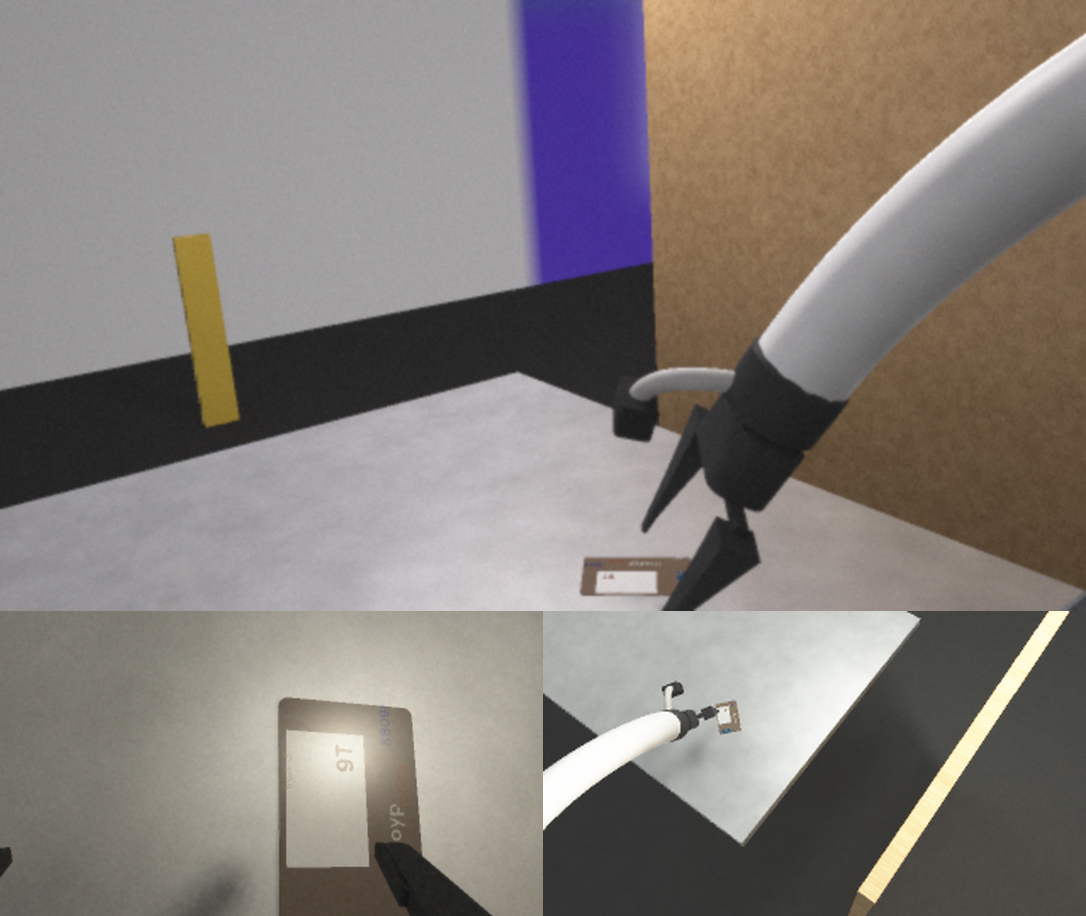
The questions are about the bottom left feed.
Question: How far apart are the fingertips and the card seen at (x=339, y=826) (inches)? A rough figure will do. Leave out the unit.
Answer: 3

